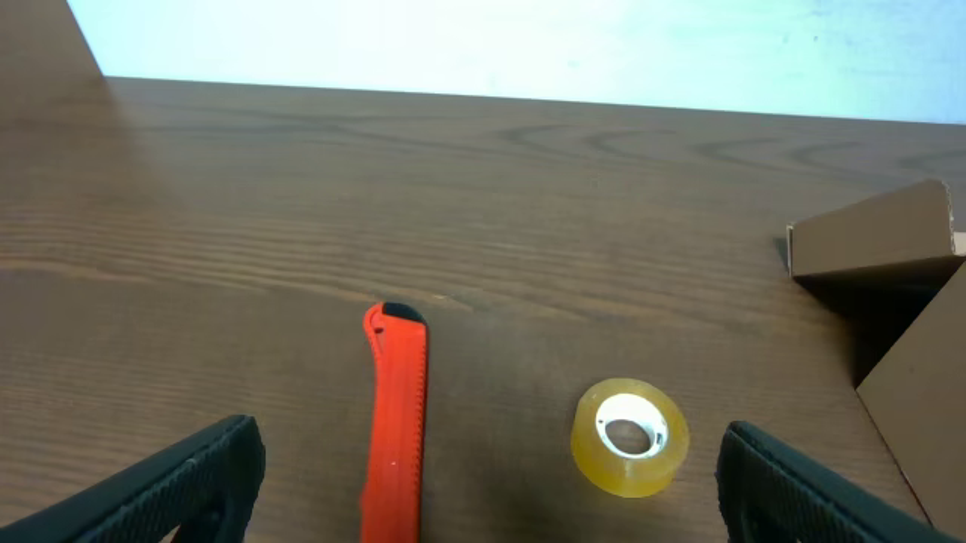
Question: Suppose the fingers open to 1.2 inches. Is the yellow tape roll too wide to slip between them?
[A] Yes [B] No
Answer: [A]

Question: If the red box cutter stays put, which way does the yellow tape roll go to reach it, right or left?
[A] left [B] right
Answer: [A]

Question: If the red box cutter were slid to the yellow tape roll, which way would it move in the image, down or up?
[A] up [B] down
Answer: [B]

